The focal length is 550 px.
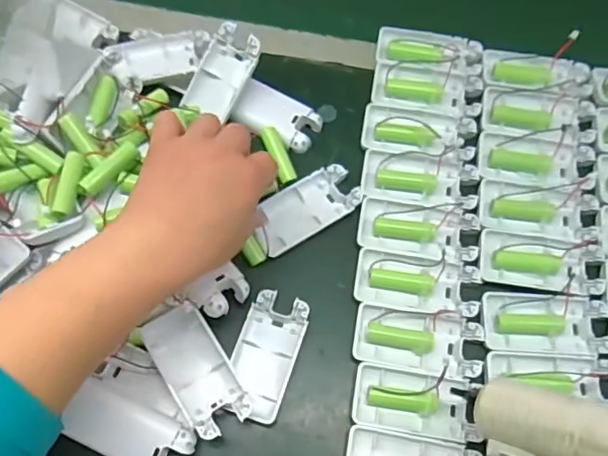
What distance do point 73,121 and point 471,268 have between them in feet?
1.060

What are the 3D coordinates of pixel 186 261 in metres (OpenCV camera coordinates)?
(-0.071, 0.021, 0.327)

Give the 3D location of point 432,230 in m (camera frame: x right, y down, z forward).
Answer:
(0.102, 0.003, 0.446)

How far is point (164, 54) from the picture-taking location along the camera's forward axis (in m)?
0.497

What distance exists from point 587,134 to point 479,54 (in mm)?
118

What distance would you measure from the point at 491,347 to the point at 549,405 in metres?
0.107

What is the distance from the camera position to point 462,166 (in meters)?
0.475

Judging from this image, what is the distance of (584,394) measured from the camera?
41.2 centimetres

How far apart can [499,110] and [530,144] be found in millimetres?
41

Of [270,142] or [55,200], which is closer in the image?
[55,200]

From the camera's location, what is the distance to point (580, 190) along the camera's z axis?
470 millimetres

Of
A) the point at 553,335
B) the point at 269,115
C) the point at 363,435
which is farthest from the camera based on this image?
the point at 269,115

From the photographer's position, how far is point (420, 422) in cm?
39.7

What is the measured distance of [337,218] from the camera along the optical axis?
45.1cm

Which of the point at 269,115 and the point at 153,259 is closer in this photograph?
the point at 153,259

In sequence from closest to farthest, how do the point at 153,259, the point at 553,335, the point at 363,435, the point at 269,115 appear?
the point at 153,259, the point at 363,435, the point at 553,335, the point at 269,115

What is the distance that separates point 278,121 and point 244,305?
0.164 metres

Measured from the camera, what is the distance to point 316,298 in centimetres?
43.1

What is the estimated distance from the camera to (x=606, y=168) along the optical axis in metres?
0.483

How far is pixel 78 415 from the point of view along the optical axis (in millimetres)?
364

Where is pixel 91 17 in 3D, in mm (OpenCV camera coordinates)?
(-200, -197, 523)

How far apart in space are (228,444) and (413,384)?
0.146 metres

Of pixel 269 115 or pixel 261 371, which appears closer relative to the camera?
pixel 261 371
